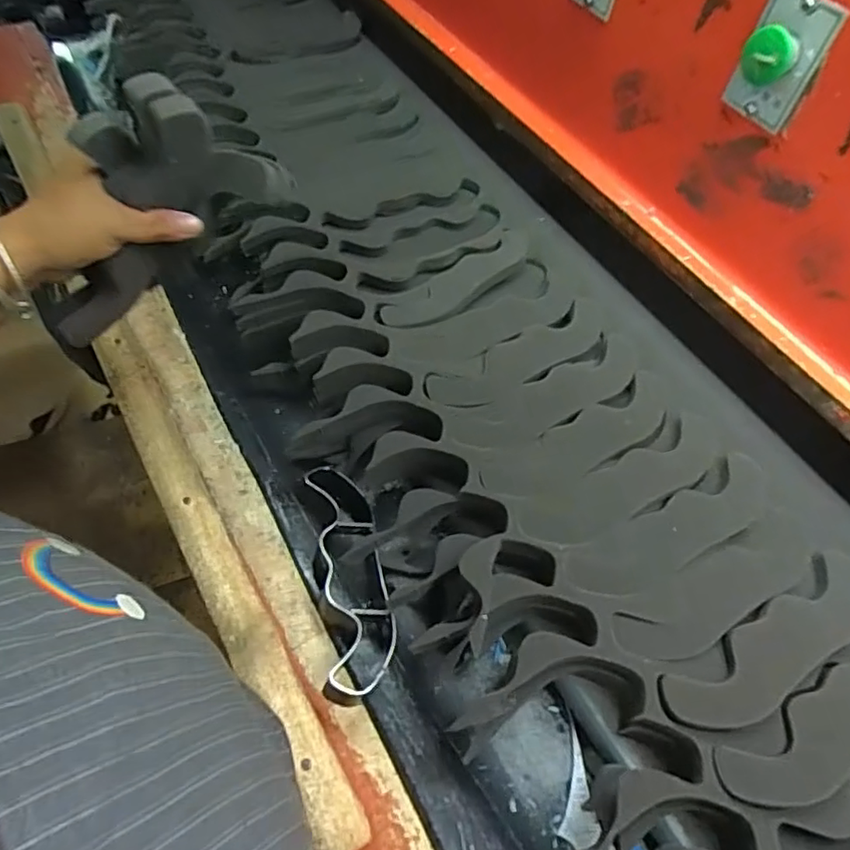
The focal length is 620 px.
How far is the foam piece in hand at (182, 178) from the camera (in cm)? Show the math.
Edge pixels: (57, 336), (283, 169)
Real size: about 19.1 cm
Size in pixels = sqrt((283 - 57)^2 + (336 - 169)^2) = 281 px
Distance from the camera = focal length * real size / size in pixels = 620 * 19.1 / 281 = 42.1 cm
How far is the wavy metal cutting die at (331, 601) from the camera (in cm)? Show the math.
Edge pixels: (334, 468), (355, 705)
Real size: about 20.3 cm
Size in pixels = sqrt((355 - 334)^2 + (705 - 468)^2) = 238 px
Distance from the camera = focal length * real size / size in pixels = 620 * 20.3 / 238 = 52.9 cm
